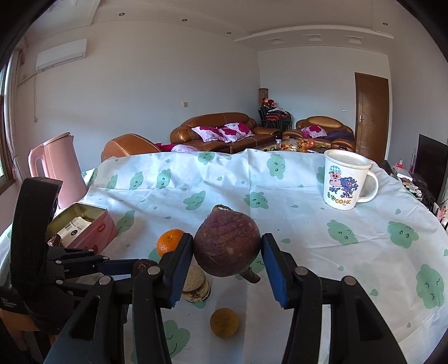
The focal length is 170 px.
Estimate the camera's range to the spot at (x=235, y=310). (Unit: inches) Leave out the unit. 5.5
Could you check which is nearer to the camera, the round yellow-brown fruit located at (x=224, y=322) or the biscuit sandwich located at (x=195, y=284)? round yellow-brown fruit
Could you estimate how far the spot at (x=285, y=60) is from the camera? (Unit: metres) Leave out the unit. 3.272
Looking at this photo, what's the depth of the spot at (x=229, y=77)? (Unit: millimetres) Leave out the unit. 3224
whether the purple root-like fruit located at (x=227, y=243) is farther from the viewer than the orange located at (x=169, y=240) No.
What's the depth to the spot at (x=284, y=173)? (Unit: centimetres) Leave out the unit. 37.6
